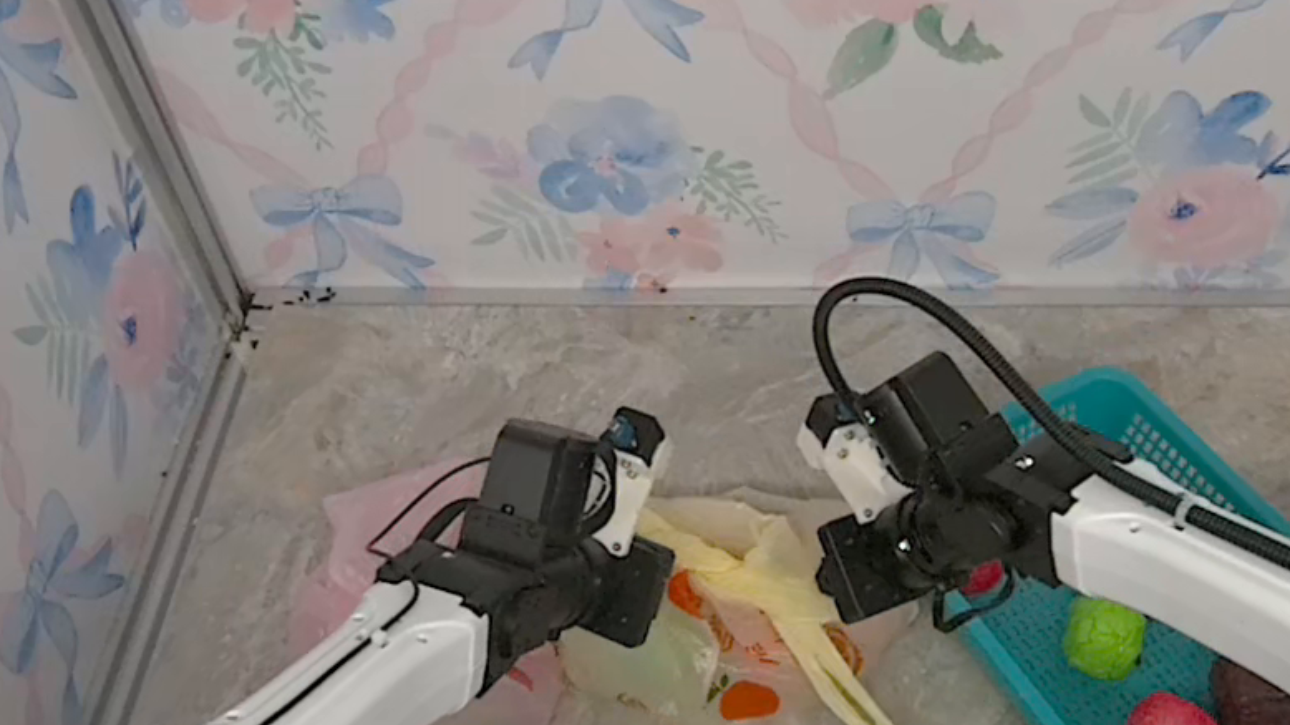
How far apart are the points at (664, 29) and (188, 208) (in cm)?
48.1
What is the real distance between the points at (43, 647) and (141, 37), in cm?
50.8
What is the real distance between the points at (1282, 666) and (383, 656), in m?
0.406
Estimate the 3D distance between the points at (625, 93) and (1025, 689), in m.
0.616
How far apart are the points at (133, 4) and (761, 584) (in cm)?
70.6
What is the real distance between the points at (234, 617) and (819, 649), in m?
0.487
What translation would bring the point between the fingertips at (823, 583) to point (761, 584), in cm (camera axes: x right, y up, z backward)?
-4.5, 0.0, 1.2
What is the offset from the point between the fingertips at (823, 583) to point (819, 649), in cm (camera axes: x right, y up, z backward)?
-0.3, -4.7, 0.9
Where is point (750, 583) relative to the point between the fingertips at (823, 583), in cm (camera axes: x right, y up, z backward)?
-5.3, 0.1, 1.1
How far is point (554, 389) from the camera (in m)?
1.165
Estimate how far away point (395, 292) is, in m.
1.259
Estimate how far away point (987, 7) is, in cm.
103.4
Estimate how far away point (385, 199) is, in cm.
118.3
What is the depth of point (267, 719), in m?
0.511
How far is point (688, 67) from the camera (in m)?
1.080
